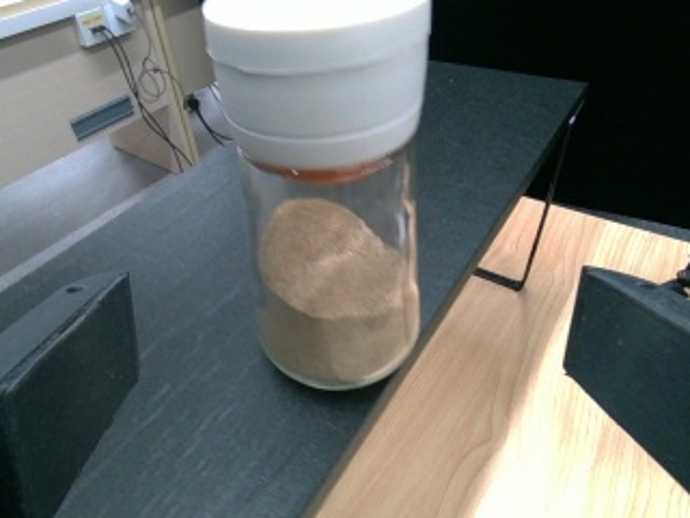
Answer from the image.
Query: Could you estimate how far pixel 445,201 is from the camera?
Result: That's 296 millimetres.
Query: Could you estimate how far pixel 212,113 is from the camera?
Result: That's 2087 millimetres.
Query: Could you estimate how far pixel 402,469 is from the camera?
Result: That's 373 millimetres.
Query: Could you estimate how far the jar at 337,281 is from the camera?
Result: That's 168 millimetres.
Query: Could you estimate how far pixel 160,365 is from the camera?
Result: That's 213 millimetres.
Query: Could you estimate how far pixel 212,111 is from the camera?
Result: That's 2090 millimetres.
